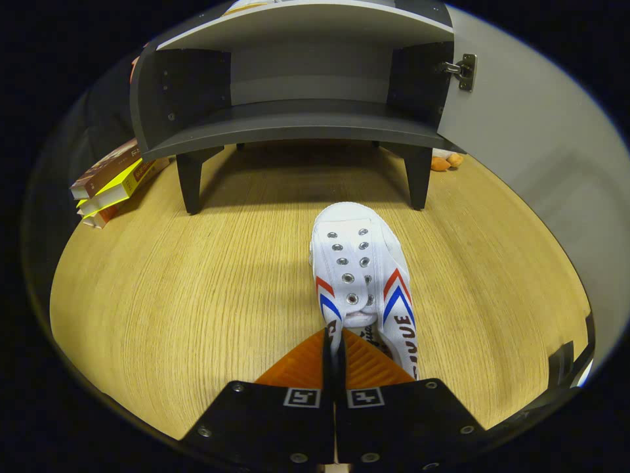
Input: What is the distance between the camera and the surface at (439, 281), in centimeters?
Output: Roughly 17.2 cm
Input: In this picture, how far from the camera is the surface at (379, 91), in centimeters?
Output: Roughly 32.1 cm
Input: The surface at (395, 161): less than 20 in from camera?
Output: Yes
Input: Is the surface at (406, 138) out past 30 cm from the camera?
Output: No
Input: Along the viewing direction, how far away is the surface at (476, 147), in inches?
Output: Roughly 4.9 in
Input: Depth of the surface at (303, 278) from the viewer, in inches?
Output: Roughly 7.2 in
